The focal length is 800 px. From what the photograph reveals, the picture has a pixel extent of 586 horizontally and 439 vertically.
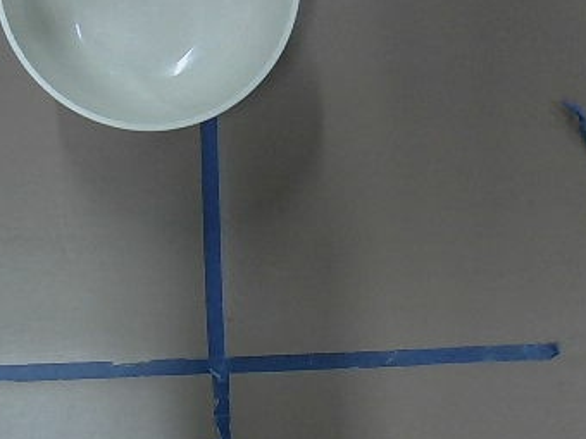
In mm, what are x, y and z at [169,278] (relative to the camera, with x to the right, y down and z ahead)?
(-72, 34, 462)

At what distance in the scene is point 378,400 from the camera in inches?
18.49

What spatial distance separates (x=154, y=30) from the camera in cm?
45.7

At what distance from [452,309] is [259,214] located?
4.88 inches

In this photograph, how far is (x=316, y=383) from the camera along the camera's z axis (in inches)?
18.40

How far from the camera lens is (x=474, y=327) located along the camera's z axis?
473mm

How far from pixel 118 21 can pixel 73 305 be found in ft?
0.543

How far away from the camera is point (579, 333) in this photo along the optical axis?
0.476 meters

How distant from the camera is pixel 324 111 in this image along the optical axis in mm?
468

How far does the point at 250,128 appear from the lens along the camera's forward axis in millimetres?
466

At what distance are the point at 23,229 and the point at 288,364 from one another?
175 millimetres

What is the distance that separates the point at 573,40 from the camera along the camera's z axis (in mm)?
477

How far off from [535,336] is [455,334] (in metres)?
0.045

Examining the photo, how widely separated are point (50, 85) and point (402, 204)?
8.11 inches

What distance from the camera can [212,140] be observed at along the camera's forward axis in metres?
0.464

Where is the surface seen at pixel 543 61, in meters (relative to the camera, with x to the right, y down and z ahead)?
(0.138, -0.087, 0.476)

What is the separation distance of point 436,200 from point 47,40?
0.776ft

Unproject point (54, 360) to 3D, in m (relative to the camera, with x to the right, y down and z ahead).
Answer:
(-0.141, 0.083, 0.456)
